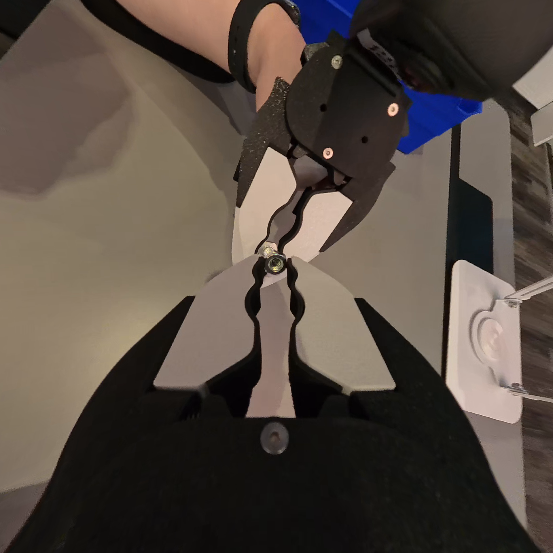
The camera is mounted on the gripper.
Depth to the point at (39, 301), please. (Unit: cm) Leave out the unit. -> 19.0
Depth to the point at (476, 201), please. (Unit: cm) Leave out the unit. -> 43.3
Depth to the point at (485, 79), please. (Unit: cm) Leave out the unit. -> 6.5
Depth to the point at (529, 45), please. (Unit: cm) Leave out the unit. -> 5.9
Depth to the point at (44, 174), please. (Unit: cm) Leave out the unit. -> 20.7
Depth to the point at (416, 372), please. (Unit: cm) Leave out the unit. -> 6.6
